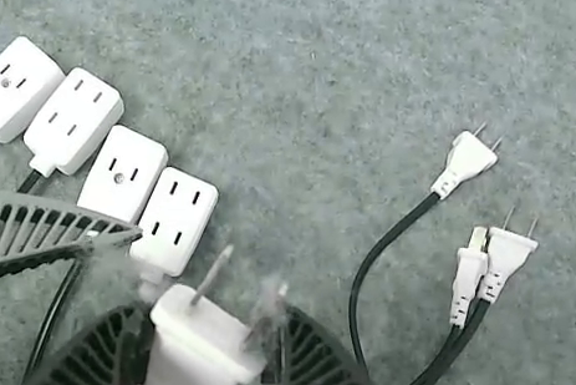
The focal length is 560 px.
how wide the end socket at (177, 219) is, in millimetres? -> The breadth of the end socket at (177, 219) is about 30 millimetres.
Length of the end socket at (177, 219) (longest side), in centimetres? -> The length of the end socket at (177, 219) is about 4.7 centimetres.
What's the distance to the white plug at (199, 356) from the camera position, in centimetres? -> Relative to the camera, the white plug at (199, 356) sits at a depth of 11.6 centimetres.
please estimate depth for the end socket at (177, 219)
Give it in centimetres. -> The end socket at (177, 219) appears at a camera distance of 26.8 centimetres.
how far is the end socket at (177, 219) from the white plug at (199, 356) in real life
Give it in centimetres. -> Between the white plug at (199, 356) and the end socket at (177, 219), the distance is 15.7 centimetres.
